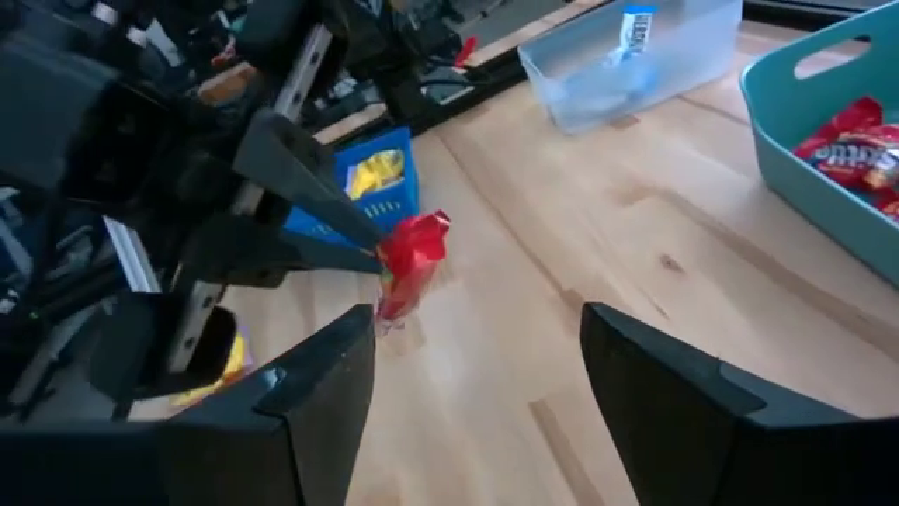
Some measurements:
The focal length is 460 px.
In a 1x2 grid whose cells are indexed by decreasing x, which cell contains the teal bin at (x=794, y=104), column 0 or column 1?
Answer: column 0
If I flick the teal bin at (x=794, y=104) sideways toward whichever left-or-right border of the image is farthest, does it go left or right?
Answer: left
